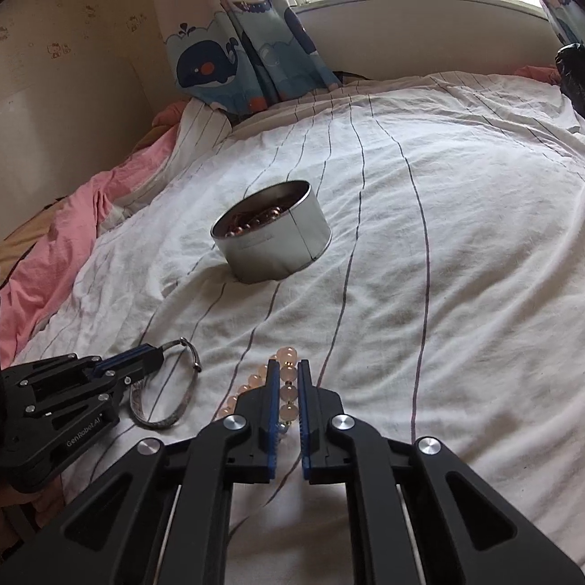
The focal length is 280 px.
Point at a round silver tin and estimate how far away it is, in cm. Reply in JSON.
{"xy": [283, 246], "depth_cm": 20.7}
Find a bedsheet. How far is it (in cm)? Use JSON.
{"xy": [470, 305], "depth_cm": 13.5}
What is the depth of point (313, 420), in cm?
8.2
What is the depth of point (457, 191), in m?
0.197
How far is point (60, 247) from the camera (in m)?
0.357
